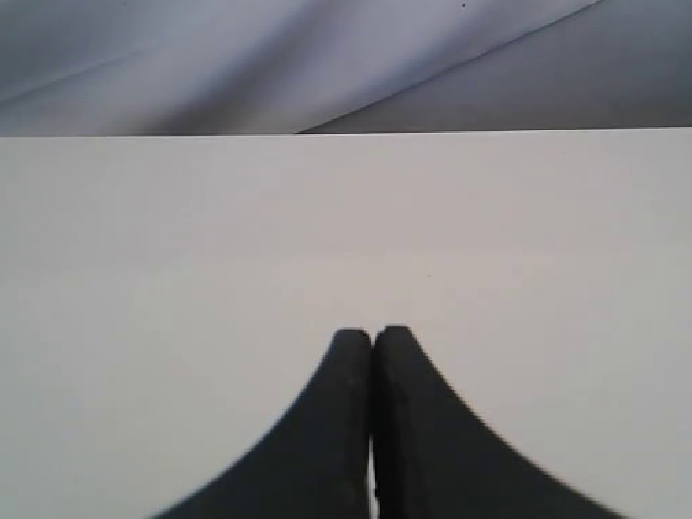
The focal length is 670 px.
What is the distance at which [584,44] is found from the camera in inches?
35.61

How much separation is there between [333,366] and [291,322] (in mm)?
334

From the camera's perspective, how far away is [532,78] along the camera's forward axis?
3.062 ft

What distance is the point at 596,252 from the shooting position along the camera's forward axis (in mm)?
492

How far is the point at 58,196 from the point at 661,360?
477mm

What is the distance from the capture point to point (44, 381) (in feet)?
1.291

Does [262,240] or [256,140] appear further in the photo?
[256,140]

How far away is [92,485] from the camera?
33.3 cm

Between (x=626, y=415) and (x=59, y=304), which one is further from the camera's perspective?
(x=59, y=304)

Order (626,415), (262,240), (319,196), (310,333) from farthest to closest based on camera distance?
(319,196)
(262,240)
(310,333)
(626,415)

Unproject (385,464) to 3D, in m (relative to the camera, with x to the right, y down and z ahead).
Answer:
(0.006, 0.029, 0.098)

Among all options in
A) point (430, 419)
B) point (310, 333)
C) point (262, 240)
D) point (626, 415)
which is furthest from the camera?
point (262, 240)

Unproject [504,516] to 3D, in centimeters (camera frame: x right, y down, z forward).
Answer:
(1.4, 2.3, 6.2)

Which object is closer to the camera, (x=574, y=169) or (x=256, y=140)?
(x=574, y=169)

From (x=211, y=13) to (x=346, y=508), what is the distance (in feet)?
2.835

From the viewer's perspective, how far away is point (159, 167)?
2.048ft

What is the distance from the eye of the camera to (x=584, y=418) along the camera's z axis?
0.360 metres

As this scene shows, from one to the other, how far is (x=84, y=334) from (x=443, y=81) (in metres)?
0.657

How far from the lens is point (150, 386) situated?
15.26 inches

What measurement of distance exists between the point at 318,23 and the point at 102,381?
0.611m

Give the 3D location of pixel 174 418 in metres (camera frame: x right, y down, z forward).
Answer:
(-0.090, 0.084, 0.367)

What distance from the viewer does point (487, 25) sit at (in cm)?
88.2

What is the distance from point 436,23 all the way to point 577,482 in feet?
2.267
